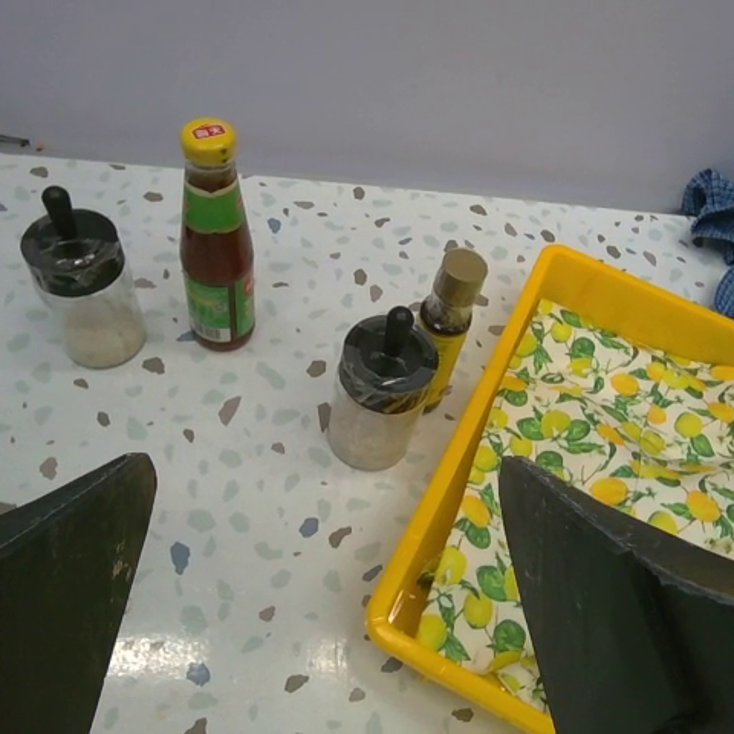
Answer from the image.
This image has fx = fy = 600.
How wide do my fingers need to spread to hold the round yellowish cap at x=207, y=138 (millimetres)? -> Best guess: 32 mm.
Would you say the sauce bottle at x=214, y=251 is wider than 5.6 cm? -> nope
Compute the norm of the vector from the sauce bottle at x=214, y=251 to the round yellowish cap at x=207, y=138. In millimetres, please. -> My estimate is 79 mm.
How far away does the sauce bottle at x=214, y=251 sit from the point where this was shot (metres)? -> The depth is 0.405 m.
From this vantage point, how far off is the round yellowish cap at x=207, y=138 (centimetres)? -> Roughly 34.9 cm.
